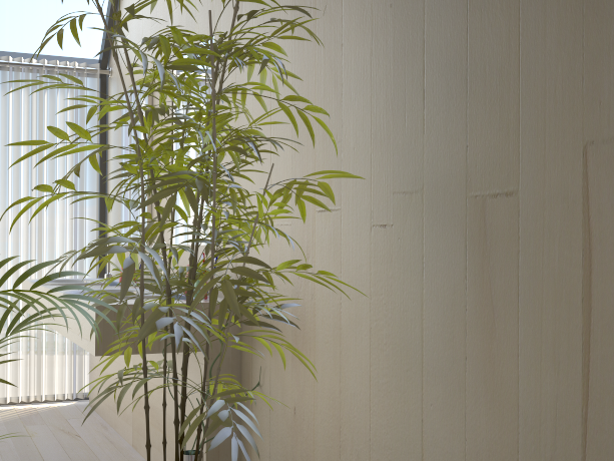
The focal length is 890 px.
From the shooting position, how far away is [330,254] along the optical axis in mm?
2560

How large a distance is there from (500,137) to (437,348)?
51cm

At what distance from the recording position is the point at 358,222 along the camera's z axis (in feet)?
7.87

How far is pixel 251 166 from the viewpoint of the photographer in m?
3.17

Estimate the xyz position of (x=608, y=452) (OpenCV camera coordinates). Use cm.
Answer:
(52, 38, 152)

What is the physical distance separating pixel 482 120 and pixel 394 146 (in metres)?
0.38

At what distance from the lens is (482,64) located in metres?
1.87

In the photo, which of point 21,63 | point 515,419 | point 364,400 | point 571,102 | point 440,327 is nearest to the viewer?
point 571,102

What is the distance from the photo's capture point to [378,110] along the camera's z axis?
230 cm

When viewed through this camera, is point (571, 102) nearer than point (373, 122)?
Yes

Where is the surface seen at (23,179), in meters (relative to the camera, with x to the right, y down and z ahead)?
(-1.72, -0.31, 5.39)

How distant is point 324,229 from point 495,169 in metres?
0.85

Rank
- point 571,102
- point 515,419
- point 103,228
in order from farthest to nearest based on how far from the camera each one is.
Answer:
point 103,228
point 515,419
point 571,102

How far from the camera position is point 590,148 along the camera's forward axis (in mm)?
1567

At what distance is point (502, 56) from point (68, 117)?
13.6 feet

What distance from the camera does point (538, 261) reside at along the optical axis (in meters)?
1.70

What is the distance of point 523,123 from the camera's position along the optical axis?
174 centimetres

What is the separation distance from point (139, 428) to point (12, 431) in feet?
2.99

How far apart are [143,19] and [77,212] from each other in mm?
1379

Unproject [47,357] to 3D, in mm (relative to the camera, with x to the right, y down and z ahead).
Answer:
(-1582, 773, 5409)

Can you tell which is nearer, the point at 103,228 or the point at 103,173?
the point at 103,228

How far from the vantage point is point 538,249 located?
1.70m

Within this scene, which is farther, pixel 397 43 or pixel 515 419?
pixel 397 43
